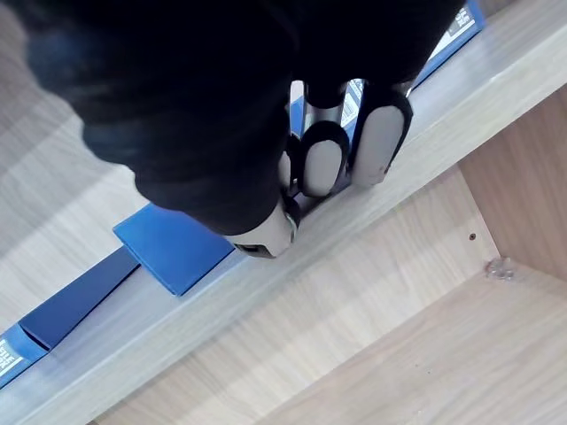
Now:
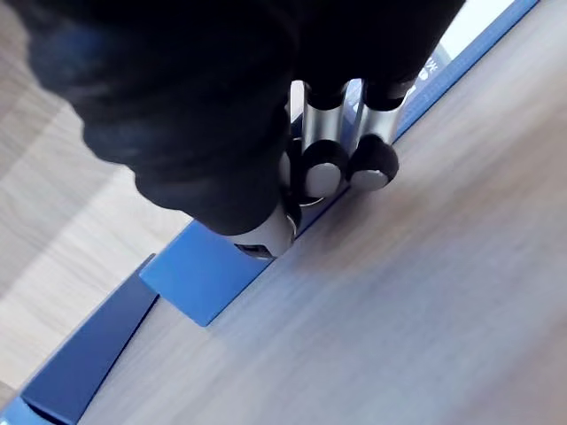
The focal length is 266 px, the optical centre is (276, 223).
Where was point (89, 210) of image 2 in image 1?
[81, 200]
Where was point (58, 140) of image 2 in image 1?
[63, 141]
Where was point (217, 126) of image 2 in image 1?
on the gripper
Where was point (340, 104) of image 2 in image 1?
on the gripper
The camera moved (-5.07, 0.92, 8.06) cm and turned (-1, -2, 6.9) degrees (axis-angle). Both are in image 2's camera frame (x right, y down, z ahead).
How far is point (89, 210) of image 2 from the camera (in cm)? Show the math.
In image 1: (81, 200)
Lens distortion: small
With the camera's turn undone = (81, 200) rotated by (1, 2, -6.9) degrees = (93, 218)
Parallax in y = 218 - 210 = 8 px, too small to triangulate
Depth ≈ 32.5 cm
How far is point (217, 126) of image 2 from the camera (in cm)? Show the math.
In image 1: it moves with the camera, so can't triangulate
Depth ≈ 5.4 cm
